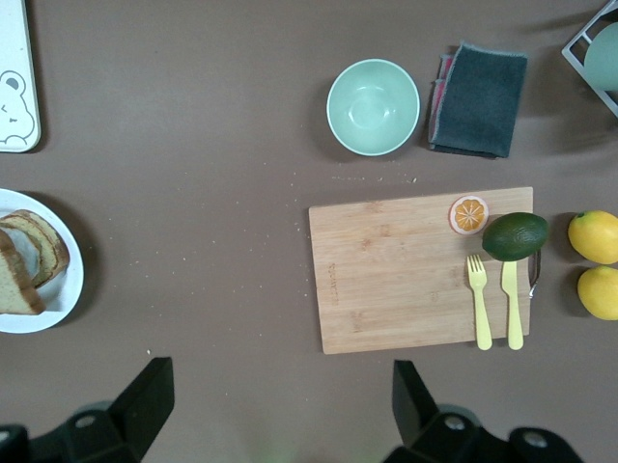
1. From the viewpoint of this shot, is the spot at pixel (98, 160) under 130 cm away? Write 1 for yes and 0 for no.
1
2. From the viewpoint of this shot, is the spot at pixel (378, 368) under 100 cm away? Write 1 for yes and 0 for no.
1
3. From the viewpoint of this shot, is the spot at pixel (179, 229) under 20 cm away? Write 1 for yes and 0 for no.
0
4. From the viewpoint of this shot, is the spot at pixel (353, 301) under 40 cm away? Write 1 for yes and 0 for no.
0
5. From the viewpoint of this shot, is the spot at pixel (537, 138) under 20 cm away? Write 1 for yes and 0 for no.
0
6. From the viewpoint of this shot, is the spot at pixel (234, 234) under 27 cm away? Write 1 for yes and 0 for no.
0
